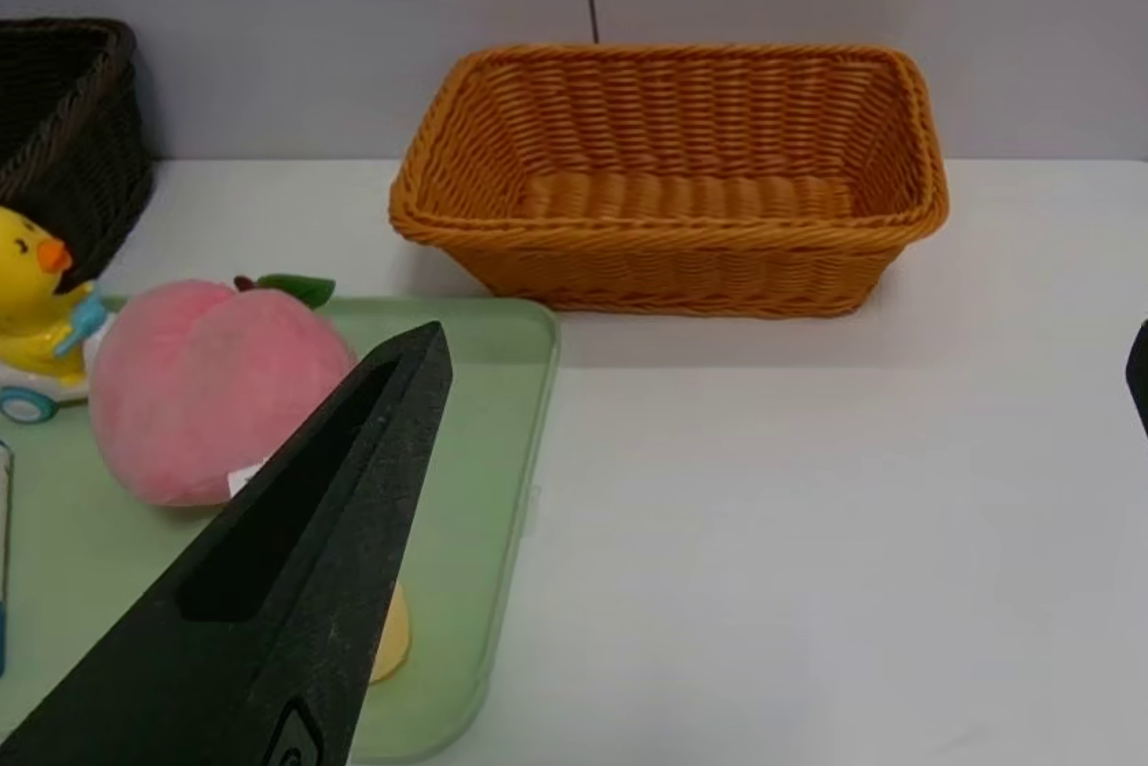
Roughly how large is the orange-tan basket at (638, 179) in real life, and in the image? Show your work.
Real size ≈ 29.2 cm
Edges: (397, 181), (944, 181)
Size in pixels = 944 − 397 = 547 px
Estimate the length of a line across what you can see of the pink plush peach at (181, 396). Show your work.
Real size ≈ 10.7 cm
Edges: (110, 468), (285, 293)
Size in pixels = √((285 − 110)² + (468 − 293)²) = 247 px
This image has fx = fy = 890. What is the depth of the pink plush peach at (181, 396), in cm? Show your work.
Distance = focal length × real size / size in pixels = 890 × 10.7 / 247 = 38.6 cm
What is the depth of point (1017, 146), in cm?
62.2
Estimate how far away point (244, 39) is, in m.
0.587
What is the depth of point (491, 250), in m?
0.454
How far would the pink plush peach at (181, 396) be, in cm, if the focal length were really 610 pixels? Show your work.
Distance = focal length × real size / size in pixels = 610 × 10.7 / 247 = 26.4 cm
